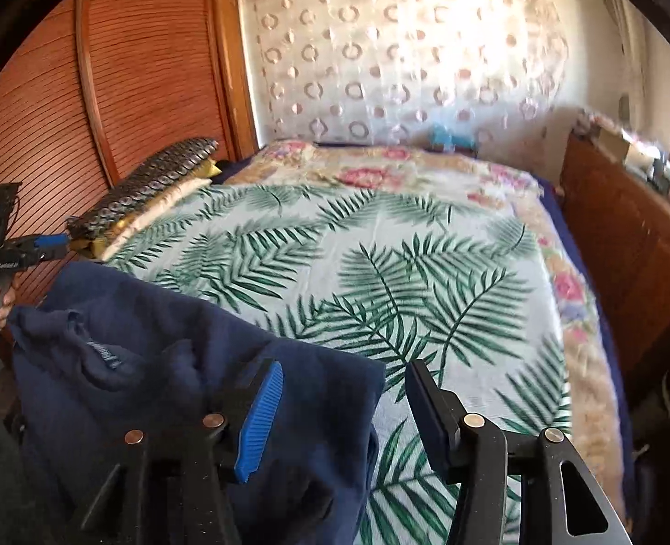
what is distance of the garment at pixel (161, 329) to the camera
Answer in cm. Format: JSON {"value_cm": 17.7}
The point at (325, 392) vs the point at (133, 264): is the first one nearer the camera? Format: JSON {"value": true}
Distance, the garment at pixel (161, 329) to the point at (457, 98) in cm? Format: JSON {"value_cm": 208.0}
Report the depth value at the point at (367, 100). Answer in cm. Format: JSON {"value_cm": 179.5}
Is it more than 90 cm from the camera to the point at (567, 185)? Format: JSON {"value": true}
